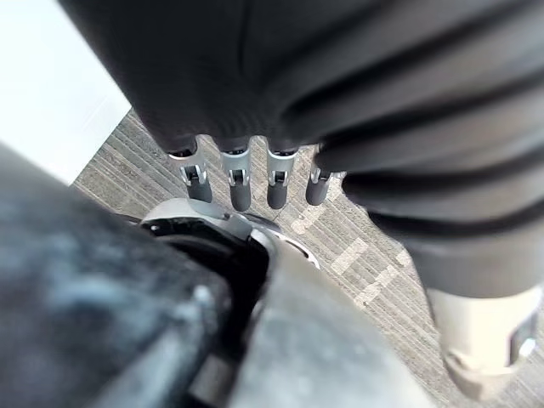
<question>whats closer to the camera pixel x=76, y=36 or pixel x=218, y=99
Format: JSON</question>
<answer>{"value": "pixel x=218, y=99"}</answer>
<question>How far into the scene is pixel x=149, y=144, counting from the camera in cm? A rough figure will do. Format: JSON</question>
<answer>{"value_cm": 70}</answer>
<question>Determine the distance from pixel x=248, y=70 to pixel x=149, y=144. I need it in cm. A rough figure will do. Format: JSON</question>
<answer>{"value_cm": 73}</answer>
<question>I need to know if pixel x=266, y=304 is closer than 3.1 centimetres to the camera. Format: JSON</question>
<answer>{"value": false}</answer>
